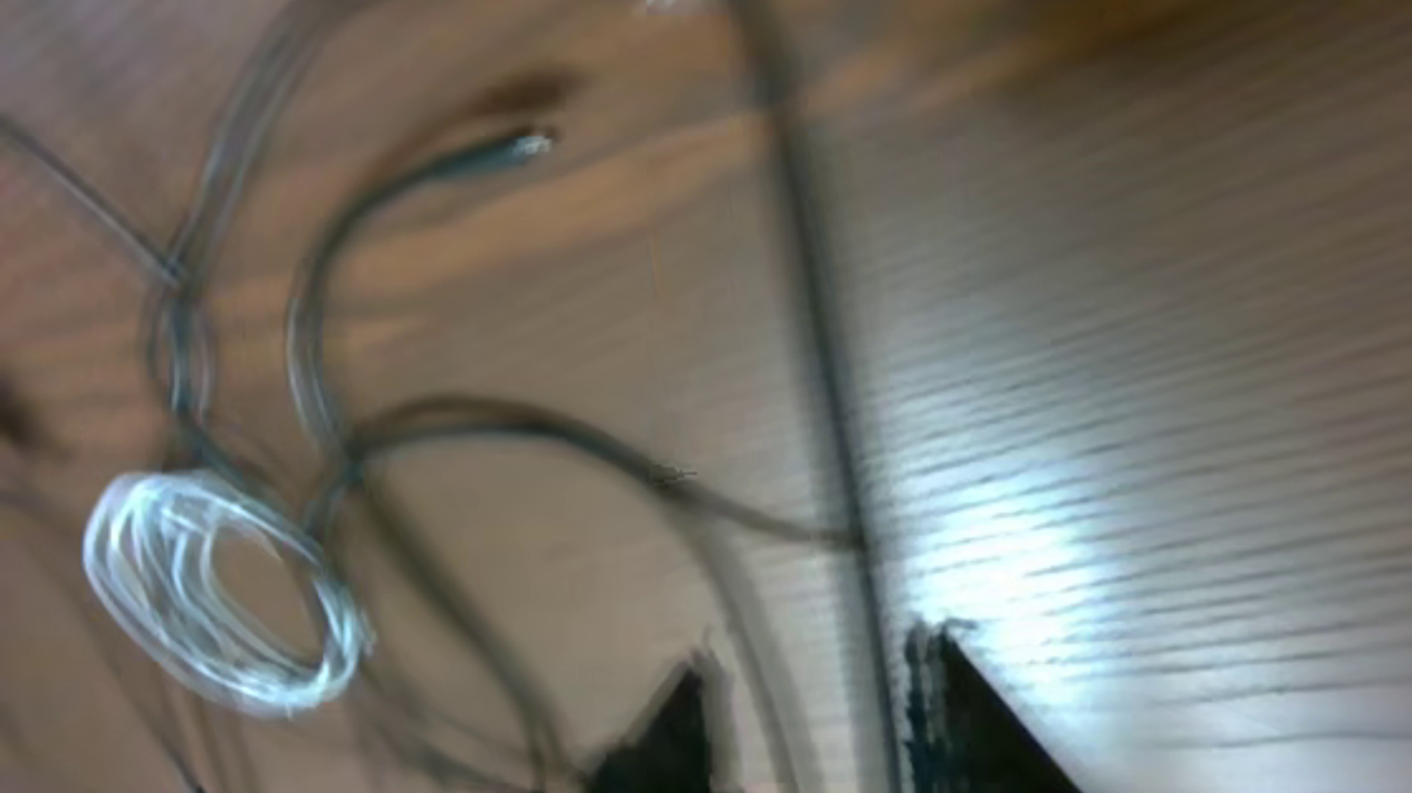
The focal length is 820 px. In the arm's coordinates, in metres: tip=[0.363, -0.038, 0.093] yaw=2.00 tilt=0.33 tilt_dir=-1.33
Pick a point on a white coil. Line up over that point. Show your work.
White coil: at (165, 518)
Spot straight below the gripper: (951, 422)
Error right in the picture ≈ -0.289 m
Error up in the picture ≈ -0.077 m
Picture right, in the arm's axes = (cos(yaw), sin(yaw)) = (cos(2.00), sin(2.00)) = (-0.416, 0.909)
Picture up, in the arm's axes = (-sin(yaw), cos(yaw)) = (-0.909, -0.416)
Move = error right × picture right + error up × picture up = -0.289 × (-0.416, 0.909) + (-0.077) × (-0.909, -0.416) = (0.190, -0.231) m
Target = tip + move = (0.363, -0.038) + (0.190, -0.231) = (0.553, -0.269) m
Distance to move = √(0.190² + (-0.231)²) = 0.299 m
Lined up before the move (within 0.02 m)? 0.299 ≥ 0.02, so no
